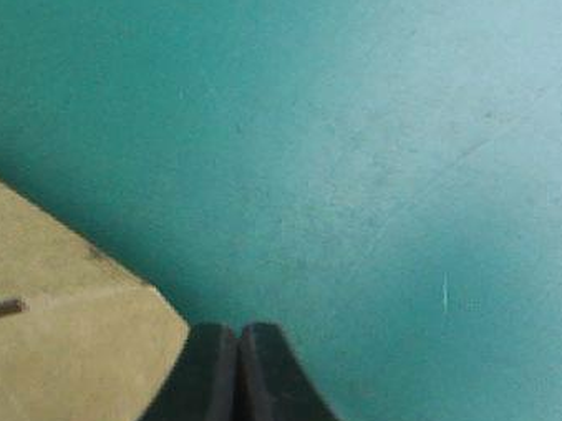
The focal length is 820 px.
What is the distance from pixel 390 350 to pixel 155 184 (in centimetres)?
9.1

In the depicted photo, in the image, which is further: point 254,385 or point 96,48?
point 96,48

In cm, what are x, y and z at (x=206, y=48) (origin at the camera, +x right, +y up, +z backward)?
(-2.4, 5.3, -26.4)

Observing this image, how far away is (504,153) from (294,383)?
0.163 metres

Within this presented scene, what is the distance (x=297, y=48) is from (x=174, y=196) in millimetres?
62

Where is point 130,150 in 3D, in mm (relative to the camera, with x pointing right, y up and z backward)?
(-50, 20, -270)

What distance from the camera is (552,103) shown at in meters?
0.243

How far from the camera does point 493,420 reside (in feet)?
0.816

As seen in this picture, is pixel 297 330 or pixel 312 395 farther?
pixel 297 330

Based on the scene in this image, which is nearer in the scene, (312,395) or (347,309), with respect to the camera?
(312,395)

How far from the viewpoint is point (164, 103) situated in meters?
0.267

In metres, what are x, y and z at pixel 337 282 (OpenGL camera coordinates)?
(0.017, -0.022, -0.257)

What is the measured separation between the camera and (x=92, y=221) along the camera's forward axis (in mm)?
274

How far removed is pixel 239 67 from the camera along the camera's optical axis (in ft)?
0.860

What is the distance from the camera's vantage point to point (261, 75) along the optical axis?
0.261m

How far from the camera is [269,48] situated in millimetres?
260

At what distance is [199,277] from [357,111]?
7.4cm

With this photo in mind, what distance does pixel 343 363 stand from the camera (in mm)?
257

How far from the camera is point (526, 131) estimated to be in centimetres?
24.4

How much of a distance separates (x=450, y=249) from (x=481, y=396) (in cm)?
4.4

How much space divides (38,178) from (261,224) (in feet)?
0.265
